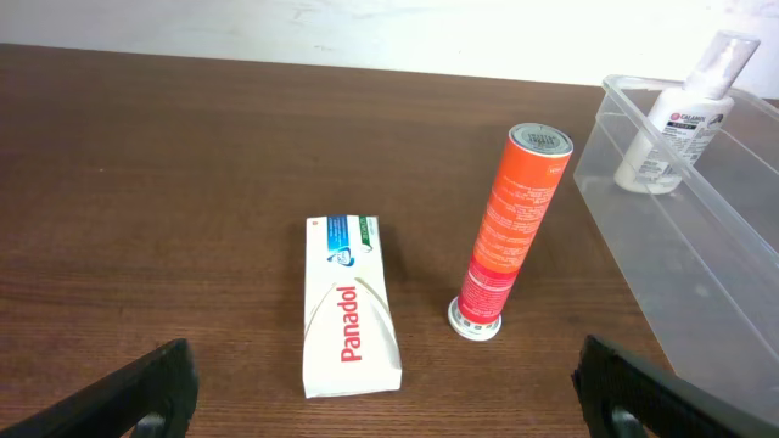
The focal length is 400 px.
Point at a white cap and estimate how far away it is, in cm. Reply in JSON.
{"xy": [732, 49], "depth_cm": 29.8}
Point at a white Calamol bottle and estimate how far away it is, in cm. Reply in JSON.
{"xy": [694, 105], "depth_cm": 31.9}
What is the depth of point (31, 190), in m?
0.320
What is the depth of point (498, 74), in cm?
57.6
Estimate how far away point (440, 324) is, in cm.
25.8
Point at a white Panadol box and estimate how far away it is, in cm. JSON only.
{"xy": [349, 342], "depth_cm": 21.1}
